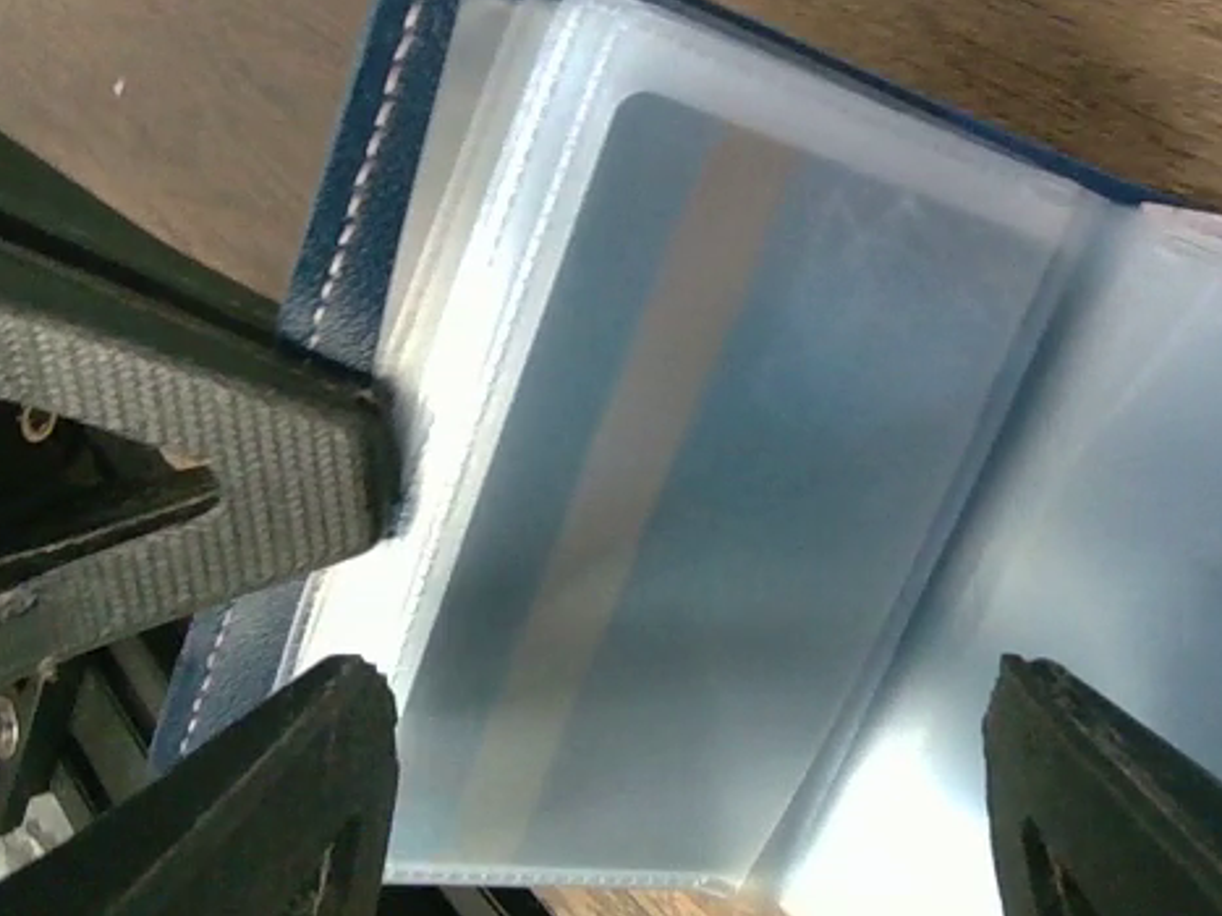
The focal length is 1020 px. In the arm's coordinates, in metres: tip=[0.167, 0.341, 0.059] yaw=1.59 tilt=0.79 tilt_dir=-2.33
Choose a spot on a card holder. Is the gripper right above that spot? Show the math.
Card holder: pixel (817, 396)
Going straight down, the gripper lands at: (829, 667)
Offset right in the picture ≈ 0.008 m
Offset up in the picture ≈ 0.031 m
Picture right, in the arm's axes = (cos(yaw), sin(yaw)) = (cos(1.59), sin(1.59)) = (-0.019, 1.000)
Picture up, in the arm's axes = (-sin(yaw), cos(yaw)) = (-1.000, -0.019)
Move = offset right · picture right + offset up · picture up = 0.008 · (-0.019, 1.000) + 0.031 · (-1.000, -0.019) = (-0.031, 0.007) m
Goal = tip + move = (0.167, 0.341) + (-0.031, 0.007) = (0.136, 0.348) m
Length of the move = √((-0.031)² + 0.007²) = 0.032 m
Lined up (within 0.02 m)? 0.032 ≥ 0.02, so no
